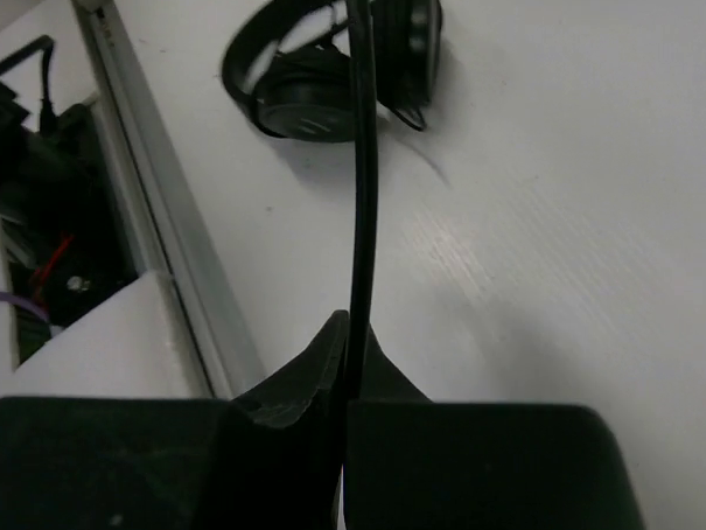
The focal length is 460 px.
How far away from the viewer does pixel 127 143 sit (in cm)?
39.5

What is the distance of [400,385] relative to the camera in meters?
0.087

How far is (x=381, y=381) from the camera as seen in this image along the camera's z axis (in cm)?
8.8

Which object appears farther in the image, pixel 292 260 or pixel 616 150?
pixel 292 260

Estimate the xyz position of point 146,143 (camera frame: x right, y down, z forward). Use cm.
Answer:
(-17.0, -10.0, 37.9)

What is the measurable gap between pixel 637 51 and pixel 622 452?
214 mm

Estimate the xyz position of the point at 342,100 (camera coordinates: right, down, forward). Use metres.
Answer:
(-0.006, -0.089, 0.247)

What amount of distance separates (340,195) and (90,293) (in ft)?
0.616

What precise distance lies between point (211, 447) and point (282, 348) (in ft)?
0.766

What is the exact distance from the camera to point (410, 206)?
0.266m

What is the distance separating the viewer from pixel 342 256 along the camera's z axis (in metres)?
0.269

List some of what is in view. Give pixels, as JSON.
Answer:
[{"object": "thin black cable", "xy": [360, 164]}]

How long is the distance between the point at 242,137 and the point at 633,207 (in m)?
0.254

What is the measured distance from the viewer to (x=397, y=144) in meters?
0.285

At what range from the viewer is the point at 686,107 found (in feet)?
0.755

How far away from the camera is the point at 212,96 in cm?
36.1

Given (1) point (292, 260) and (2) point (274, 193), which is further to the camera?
(2) point (274, 193)

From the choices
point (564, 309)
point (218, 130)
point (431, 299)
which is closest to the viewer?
point (564, 309)
